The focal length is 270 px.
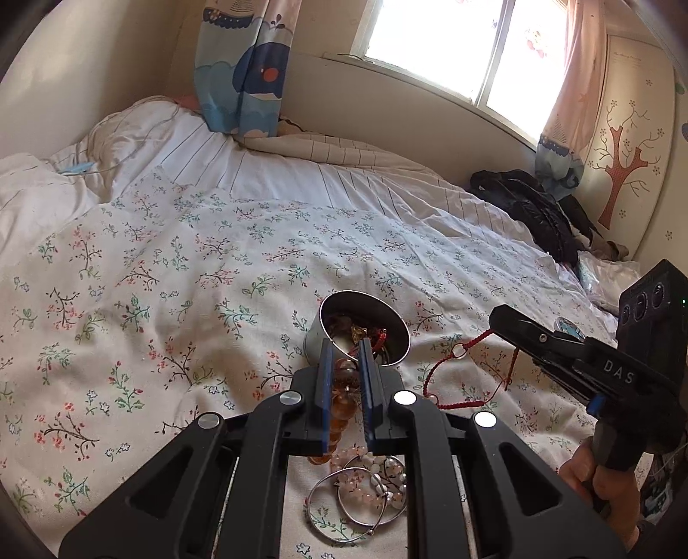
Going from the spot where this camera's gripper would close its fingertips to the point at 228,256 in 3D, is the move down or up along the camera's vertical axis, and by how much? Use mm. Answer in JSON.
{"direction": "up", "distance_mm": 65}

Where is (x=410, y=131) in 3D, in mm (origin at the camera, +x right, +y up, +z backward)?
(295, 632, -978)

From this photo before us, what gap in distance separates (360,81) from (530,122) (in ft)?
3.334

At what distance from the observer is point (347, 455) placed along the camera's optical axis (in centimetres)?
18.1

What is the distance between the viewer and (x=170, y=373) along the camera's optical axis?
0.658 feet

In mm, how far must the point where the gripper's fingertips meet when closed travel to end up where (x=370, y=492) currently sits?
137

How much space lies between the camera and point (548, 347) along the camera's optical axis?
117mm

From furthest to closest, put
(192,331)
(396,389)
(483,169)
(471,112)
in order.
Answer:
(483,169)
(471,112)
(192,331)
(396,389)

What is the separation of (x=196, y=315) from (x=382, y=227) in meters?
0.408

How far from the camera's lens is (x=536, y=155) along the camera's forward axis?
1009 millimetres

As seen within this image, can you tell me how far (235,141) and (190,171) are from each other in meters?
0.313

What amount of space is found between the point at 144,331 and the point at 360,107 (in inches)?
41.55

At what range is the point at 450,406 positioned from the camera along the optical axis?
241 millimetres

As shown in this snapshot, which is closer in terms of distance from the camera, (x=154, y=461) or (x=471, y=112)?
(x=154, y=461)

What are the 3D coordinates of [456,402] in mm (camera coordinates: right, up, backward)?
(125, -133, -248)

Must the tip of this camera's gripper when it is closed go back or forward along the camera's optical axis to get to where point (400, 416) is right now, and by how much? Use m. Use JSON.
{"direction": "back", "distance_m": 0.059}

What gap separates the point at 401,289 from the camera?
36.2cm

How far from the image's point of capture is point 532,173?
110.2cm

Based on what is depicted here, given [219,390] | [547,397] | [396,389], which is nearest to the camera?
[396,389]

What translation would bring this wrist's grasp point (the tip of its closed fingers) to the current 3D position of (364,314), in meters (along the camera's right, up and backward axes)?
(0.026, -0.005, -0.170)

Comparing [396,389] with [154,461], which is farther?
[396,389]

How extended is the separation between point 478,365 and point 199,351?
31.9 cm

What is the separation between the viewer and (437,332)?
0.317 m

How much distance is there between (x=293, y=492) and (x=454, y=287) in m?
0.374

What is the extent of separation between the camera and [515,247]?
69.4 centimetres

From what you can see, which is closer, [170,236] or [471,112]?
[170,236]

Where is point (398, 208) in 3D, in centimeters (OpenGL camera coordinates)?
(15.3, 19.2, -68.7)
